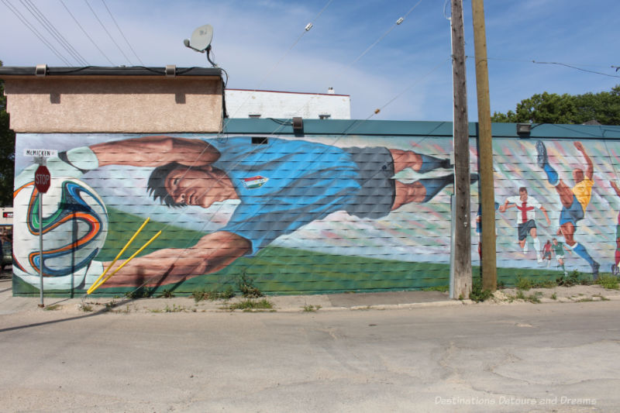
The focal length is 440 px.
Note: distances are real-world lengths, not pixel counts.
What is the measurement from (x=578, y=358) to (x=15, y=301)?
10.8m

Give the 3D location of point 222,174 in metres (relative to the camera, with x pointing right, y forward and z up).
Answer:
(-2.08, 10.36, 0.76)

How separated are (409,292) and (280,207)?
376 cm

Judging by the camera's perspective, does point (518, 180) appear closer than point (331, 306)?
No

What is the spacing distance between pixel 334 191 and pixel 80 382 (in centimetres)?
687

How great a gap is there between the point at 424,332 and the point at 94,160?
818cm

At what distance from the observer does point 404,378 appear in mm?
5262

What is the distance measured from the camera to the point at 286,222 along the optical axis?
1044 centimetres

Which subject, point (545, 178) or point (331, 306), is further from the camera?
point (545, 178)

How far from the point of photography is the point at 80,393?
480 centimetres

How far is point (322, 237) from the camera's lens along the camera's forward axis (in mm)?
10523

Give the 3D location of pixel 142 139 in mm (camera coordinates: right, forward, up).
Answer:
(-3936, 10258, 1589)

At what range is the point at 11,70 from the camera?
987cm

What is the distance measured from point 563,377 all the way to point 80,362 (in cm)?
612

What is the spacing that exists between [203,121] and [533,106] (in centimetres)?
3572

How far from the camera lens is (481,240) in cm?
1088

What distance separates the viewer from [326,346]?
21.7 feet

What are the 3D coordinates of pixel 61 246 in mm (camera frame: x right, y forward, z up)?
(-5747, 10070, -914)

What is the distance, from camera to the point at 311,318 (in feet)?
28.0

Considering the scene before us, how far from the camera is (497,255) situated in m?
11.2
